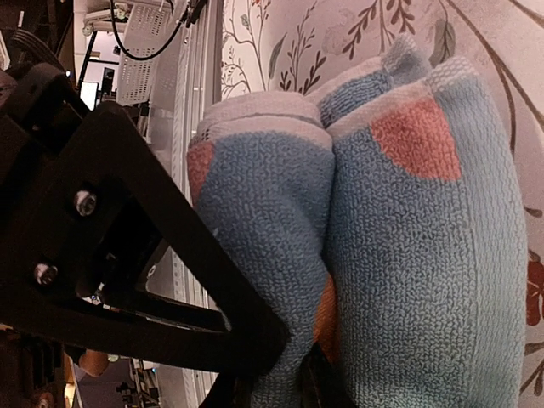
How far is point (455,246) from me, looking through this camera?
about 6.2 cm

From where this photo was taken, how far away is point (439,191)?
about 6.5 cm

Is point (135,143) at less than 10 cm from the camera?
yep

Roughly how far is point (455,246) from point (439,191) in the actual scene?
about 1.5 cm

How far off is point (427,308) from point (207,333)?
about 5.6 cm

What is the true 3D distance from point (376,263) to point (205,187)?
about 4.9 cm

